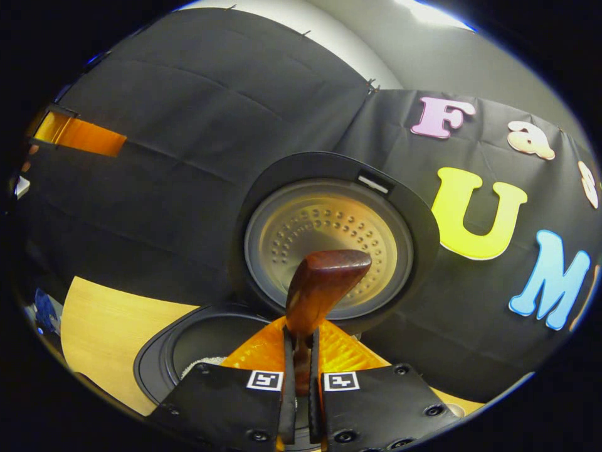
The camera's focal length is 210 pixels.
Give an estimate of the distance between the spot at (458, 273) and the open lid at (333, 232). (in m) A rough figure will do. approx 0.52 m
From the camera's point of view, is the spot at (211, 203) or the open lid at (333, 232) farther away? Farther: the spot at (211, 203)
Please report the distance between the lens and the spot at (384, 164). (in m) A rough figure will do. I'd estimate 0.76 m.
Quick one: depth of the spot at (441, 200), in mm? 551 mm from the camera.
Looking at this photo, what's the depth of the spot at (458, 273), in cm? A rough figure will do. About 45 cm from the camera.
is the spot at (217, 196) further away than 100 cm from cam No.
